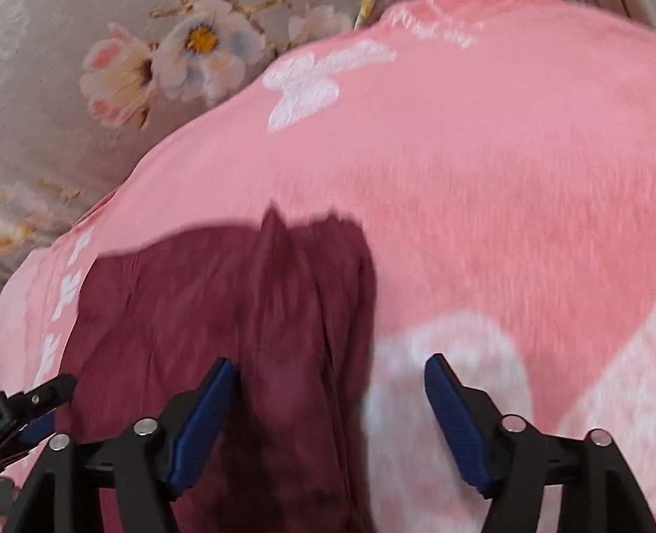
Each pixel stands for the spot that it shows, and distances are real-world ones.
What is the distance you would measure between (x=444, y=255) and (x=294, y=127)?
27.7 centimetres

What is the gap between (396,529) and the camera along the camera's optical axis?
109 mm

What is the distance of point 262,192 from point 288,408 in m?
0.240

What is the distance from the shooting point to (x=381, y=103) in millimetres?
318

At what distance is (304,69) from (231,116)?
155 mm

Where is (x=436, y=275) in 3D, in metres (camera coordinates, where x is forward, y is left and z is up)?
(0.175, -0.060, -0.005)

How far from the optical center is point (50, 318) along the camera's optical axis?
49.0 centimetres

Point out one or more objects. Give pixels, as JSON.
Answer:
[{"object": "garment", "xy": [234, 352]}]

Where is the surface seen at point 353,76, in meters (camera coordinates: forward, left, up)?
(0.394, -0.034, 0.261)

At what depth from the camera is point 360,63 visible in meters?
0.418

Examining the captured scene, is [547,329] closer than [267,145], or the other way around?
[547,329]

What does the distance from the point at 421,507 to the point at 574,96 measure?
328mm

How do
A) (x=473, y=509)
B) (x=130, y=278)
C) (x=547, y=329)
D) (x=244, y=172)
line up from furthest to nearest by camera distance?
1. (x=244, y=172)
2. (x=130, y=278)
3. (x=547, y=329)
4. (x=473, y=509)

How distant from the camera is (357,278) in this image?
17.7 centimetres

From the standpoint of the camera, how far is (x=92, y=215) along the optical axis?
0.642 m

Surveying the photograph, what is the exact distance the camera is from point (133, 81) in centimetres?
46.7

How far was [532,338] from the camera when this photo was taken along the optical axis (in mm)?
130

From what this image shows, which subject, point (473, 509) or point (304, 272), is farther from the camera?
point (304, 272)
